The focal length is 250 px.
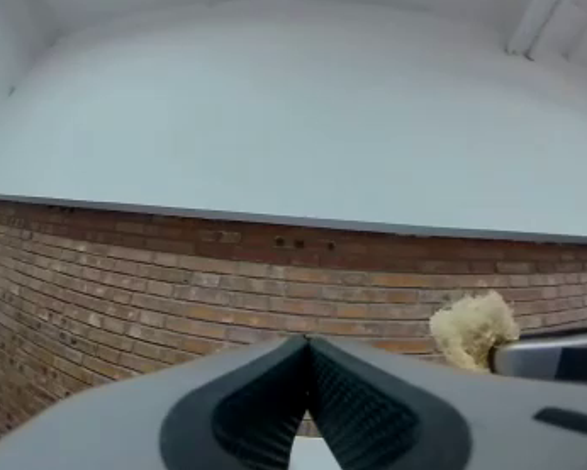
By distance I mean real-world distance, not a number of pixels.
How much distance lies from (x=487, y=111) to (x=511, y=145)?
0.711ft

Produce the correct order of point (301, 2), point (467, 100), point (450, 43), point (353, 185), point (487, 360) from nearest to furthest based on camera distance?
point (487, 360)
point (353, 185)
point (467, 100)
point (450, 43)
point (301, 2)

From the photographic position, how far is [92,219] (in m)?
1.045

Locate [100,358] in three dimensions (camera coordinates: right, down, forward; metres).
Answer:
(-0.758, 0.502, 0.844)

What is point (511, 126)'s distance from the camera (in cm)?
96.2

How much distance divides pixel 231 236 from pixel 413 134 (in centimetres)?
84.6

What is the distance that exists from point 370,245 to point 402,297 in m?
0.228

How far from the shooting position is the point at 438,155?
910 millimetres

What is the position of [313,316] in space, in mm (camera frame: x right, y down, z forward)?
(67, 284, 877)

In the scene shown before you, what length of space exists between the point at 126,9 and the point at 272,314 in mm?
2530

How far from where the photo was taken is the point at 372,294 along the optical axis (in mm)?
890

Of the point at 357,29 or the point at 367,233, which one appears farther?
the point at 357,29

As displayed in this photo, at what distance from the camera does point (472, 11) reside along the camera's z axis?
1.216 metres

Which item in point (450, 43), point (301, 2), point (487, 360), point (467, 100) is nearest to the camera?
point (487, 360)

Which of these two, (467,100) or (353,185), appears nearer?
(353,185)

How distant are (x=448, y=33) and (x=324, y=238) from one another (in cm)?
163.2

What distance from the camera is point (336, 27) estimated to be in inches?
48.72

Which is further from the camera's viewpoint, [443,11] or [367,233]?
[443,11]

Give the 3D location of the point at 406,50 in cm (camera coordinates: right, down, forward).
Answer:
(63.3, -103.5, 115.5)

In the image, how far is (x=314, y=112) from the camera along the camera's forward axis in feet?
3.276

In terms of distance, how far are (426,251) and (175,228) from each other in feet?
3.310

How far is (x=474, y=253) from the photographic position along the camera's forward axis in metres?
0.915

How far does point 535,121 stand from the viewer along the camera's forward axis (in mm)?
978
